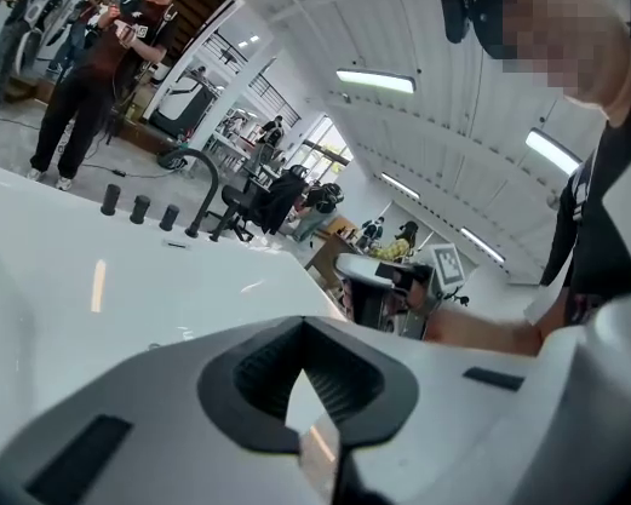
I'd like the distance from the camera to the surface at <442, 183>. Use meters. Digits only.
3.27
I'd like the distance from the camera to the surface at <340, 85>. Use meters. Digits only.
2.47
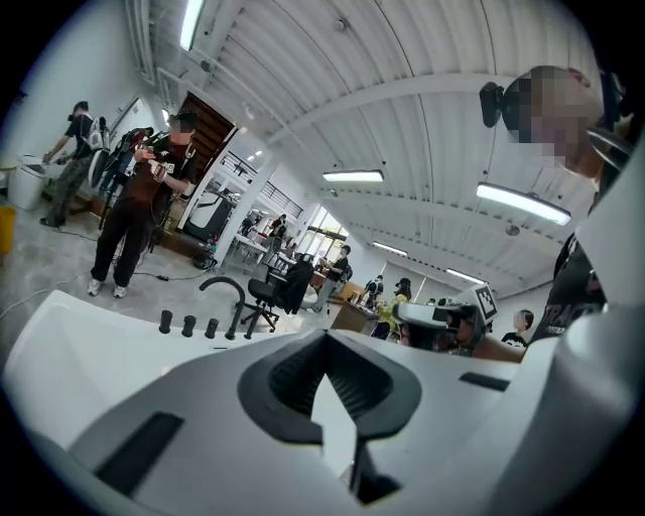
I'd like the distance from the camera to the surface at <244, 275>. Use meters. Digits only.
2.91
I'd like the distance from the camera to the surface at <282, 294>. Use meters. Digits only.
1.86
